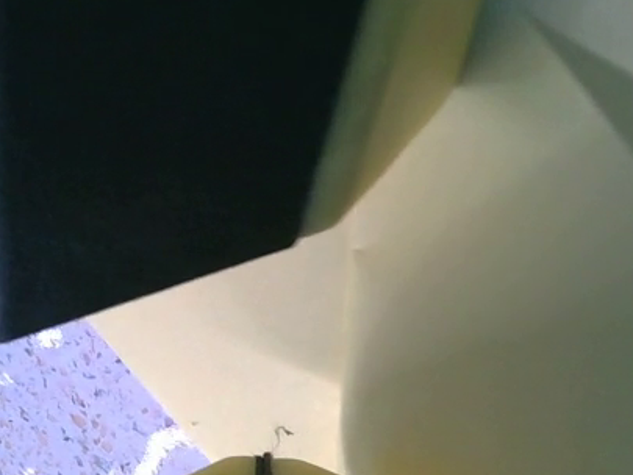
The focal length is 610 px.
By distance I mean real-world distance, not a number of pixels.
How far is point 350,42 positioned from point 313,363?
0.241 ft

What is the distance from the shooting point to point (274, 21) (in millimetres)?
51

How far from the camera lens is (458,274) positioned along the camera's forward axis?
10.0cm

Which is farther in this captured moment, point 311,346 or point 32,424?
point 32,424

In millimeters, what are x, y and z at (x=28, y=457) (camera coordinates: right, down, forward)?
(-83, 64, 167)

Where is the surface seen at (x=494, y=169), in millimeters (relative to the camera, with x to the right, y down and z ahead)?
(26, -10, 94)

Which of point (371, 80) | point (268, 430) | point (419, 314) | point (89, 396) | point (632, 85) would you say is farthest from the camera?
point (89, 396)

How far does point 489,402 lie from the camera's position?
0.337 ft

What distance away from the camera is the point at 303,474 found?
0.082m

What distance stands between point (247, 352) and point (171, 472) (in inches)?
1.72

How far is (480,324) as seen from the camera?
0.329 feet

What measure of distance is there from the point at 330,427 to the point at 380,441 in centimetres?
1.0

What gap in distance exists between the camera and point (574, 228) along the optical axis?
91mm

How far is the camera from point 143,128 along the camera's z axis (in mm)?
51

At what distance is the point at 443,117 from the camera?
9.5 centimetres

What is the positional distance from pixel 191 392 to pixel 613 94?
0.319ft

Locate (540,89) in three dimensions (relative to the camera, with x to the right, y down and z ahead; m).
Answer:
(0.031, -0.020, 0.088)

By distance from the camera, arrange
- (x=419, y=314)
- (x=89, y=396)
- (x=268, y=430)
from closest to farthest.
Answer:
(x=419, y=314)
(x=268, y=430)
(x=89, y=396)

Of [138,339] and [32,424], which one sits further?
[32,424]

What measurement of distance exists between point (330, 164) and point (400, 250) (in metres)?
0.044

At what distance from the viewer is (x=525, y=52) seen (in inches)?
3.47

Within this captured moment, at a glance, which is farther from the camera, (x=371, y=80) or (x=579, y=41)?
(x=579, y=41)
